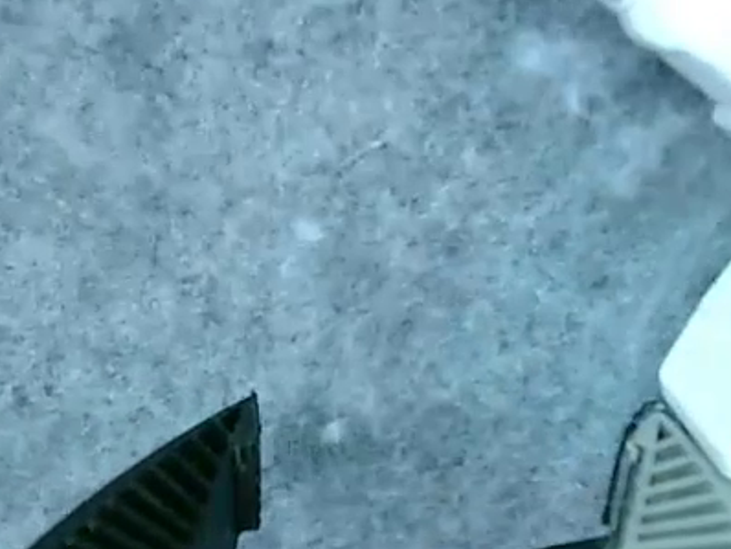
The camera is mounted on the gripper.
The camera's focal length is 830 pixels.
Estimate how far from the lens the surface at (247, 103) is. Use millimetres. 114 millimetres
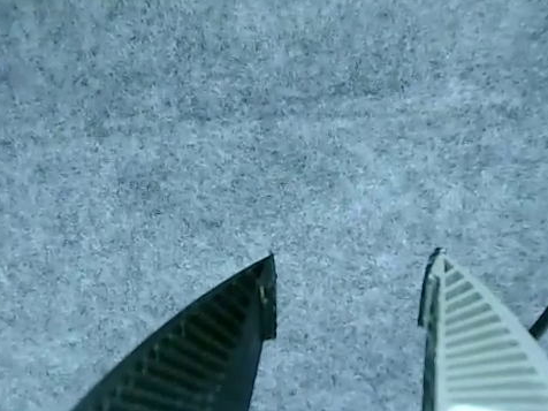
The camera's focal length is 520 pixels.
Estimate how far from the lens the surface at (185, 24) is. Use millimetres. 162 millimetres
